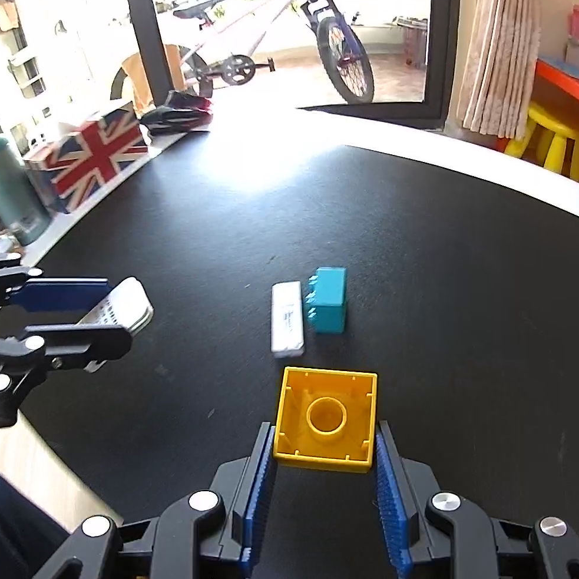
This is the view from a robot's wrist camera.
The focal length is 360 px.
**The Union Jack box at <71, 168> would end up on which side, left or right, if the picture were turned through 180°? Format: JSON**
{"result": "right"}

**If a robot planned a grasp for the teal toy brick at <326, 304> assuming it was the size of the Union Jack box at <71, 168>, would it underestimate or overestimate the object's width? Format: JSON**
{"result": "overestimate"}

**If a camera held a short fixed distance away must tile images to capture a whole object, which of the Union Jack box at <71, 168> or the teal toy brick at <326, 304> would need fewer tiles? Format: JSON**
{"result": "the teal toy brick"}

